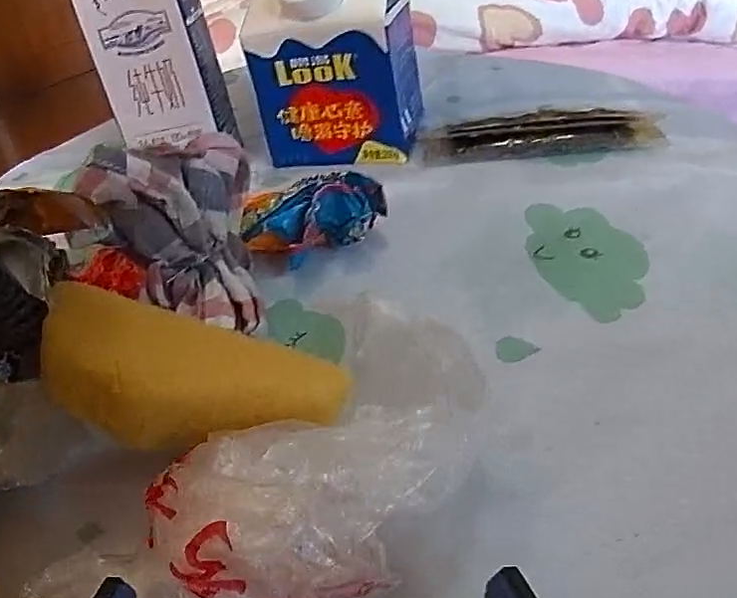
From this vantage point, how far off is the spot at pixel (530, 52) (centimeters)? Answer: That's 89.7 cm.
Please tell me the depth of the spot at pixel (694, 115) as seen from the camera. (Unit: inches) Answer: It's 12.1 in away.
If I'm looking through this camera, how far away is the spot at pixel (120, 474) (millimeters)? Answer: Its depth is about 169 mm.
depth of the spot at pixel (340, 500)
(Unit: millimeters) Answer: Around 119 mm.
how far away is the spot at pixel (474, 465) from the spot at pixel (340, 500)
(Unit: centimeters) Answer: Just about 5.2 cm.
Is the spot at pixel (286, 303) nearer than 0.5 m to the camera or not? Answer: Yes.
